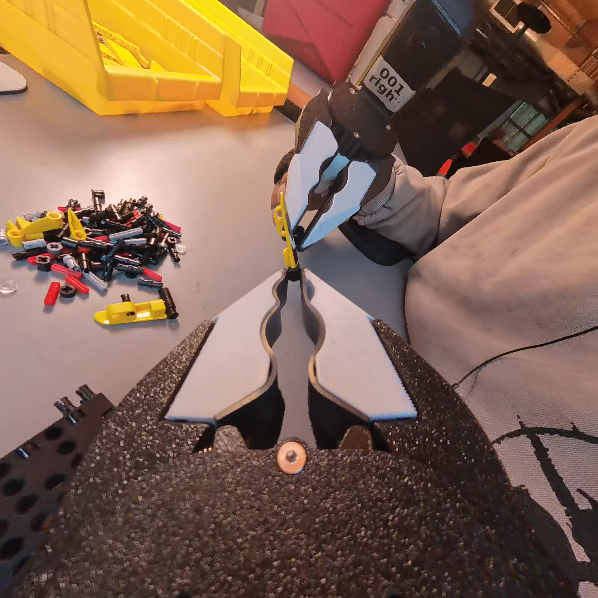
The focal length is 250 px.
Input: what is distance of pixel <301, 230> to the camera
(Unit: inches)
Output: I'd say 7.4 in.
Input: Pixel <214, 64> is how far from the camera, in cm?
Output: It's about 37.3 cm away.
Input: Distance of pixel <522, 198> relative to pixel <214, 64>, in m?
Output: Looks like 0.451 m.
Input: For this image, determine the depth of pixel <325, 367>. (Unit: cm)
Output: Depth: 7.7 cm.
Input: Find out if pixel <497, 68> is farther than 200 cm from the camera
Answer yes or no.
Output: yes
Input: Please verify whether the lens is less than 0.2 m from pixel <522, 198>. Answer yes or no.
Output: no
